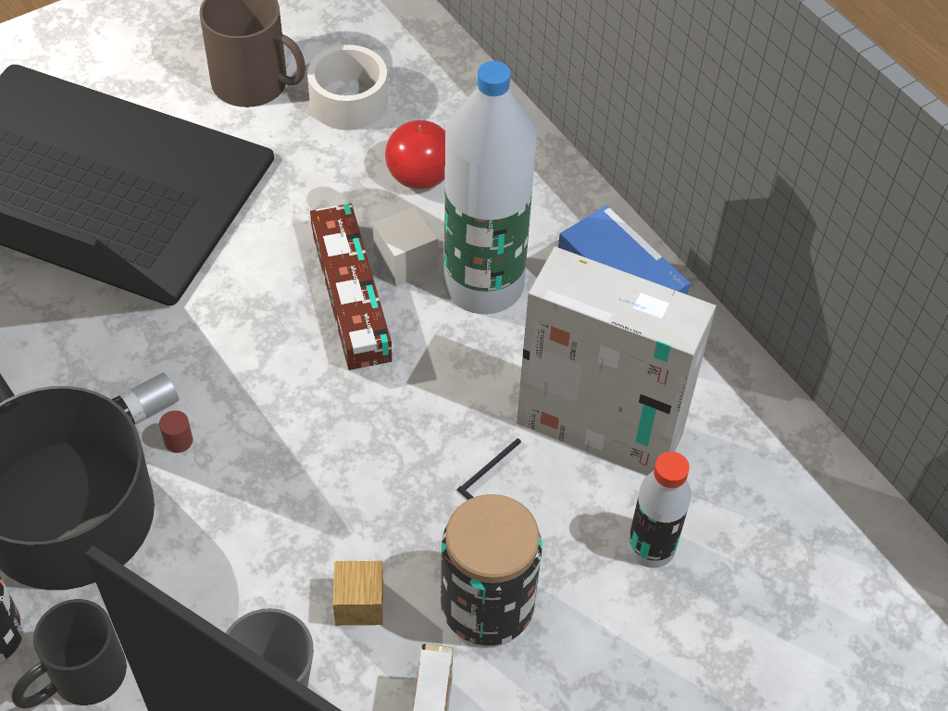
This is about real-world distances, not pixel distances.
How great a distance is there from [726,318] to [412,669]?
0.522 metres

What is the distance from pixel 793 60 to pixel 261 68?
2.203 feet

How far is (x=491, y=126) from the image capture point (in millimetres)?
1379

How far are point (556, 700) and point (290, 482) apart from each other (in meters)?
0.340

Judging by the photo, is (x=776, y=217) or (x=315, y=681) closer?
(x=315, y=681)

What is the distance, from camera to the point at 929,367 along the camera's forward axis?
4.384ft

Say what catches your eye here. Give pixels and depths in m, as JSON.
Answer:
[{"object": "mug", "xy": [74, 646], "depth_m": 1.350}]

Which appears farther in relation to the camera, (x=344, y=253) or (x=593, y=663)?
(x=344, y=253)

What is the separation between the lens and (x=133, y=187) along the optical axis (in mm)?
1662

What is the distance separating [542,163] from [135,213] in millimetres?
466

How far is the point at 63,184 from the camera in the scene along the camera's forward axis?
65.36 inches

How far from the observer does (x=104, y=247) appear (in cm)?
138.2

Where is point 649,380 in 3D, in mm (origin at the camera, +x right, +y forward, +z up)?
(160, 1350, -22)

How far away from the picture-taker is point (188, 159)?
168.8 cm

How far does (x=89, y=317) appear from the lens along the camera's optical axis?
1571 millimetres

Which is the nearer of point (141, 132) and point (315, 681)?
point (315, 681)

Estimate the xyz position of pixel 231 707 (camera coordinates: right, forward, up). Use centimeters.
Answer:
(-16.4, 100.0, -23.8)

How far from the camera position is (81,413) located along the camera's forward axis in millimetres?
1436
